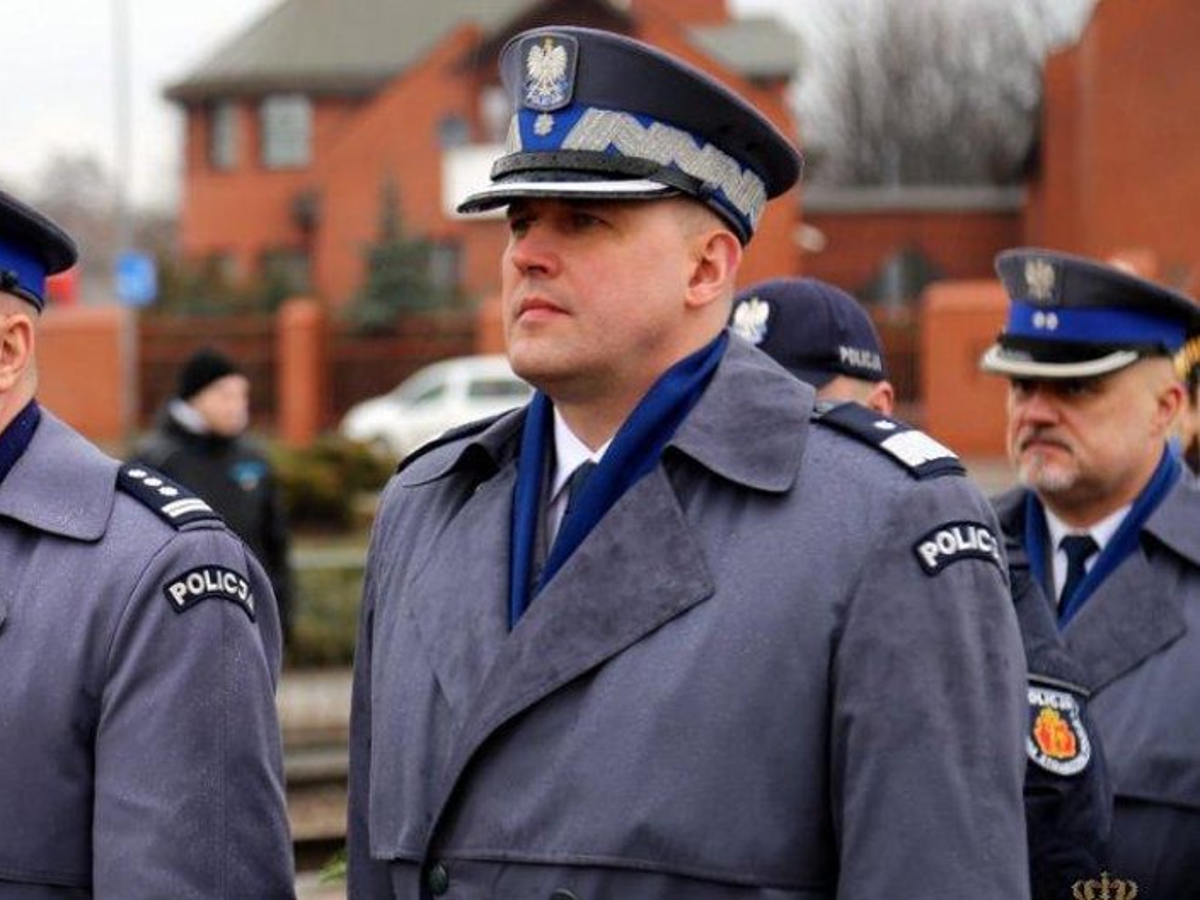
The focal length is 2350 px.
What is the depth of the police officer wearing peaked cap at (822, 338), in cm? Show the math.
Edge pixels: (739, 293), (894, 411)
Physical span ≈ 37.4 cm
Apparent span = √((894 − 739)² + (411 − 293)²) = 195 px
Distance from the camera = focal length × physical span / apparent span = 2350 × 37.4 / 195 = 450.7 cm
